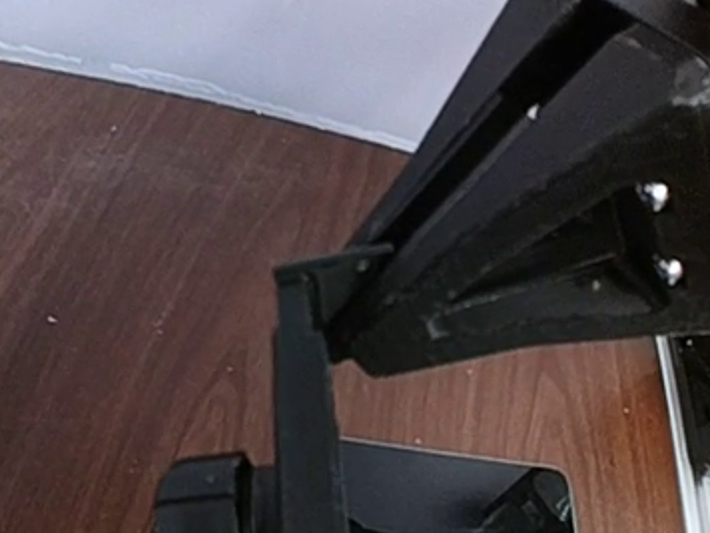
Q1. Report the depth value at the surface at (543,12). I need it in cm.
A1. About 11.8 cm.

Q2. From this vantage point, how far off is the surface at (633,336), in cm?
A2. 13.0 cm from the camera.

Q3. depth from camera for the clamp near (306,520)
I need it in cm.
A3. 8.4 cm, roughly.

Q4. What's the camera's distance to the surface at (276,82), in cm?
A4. Depth: 59.0 cm.

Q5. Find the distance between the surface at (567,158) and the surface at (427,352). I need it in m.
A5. Approximately 0.048 m.

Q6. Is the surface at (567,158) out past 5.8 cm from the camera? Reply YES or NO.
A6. YES.

